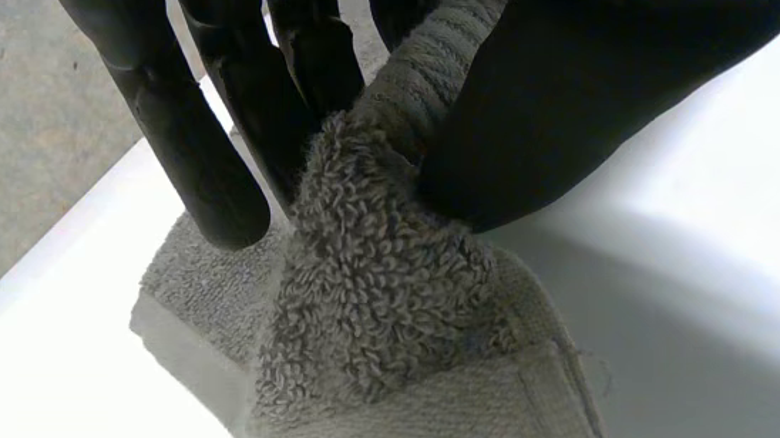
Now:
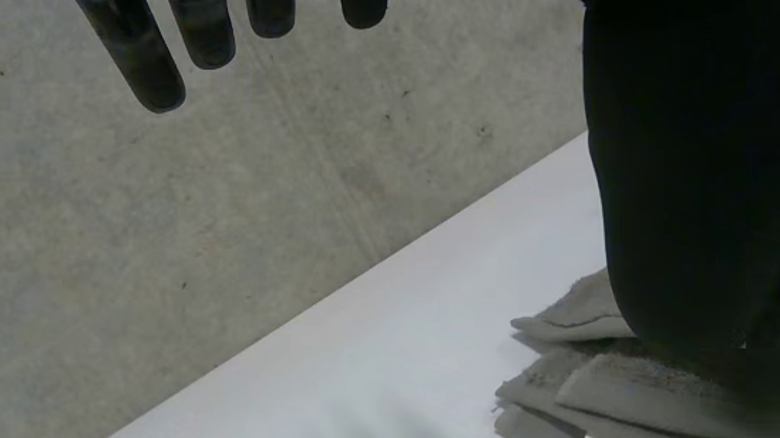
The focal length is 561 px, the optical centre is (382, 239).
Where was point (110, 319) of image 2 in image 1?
[9, 113]
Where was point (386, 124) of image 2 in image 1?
out of view
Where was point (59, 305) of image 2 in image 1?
out of view
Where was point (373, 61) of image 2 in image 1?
out of view
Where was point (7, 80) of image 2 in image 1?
out of view
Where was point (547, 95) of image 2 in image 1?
out of view
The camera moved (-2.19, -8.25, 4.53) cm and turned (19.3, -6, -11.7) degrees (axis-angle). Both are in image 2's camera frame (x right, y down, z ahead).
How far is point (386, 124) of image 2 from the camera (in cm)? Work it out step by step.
In image 1: out of view, so can't triangulate
Depth ~ 69.4 cm
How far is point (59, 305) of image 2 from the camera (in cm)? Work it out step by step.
In image 1: out of view, so can't triangulate
Depth ~ 58.0 cm
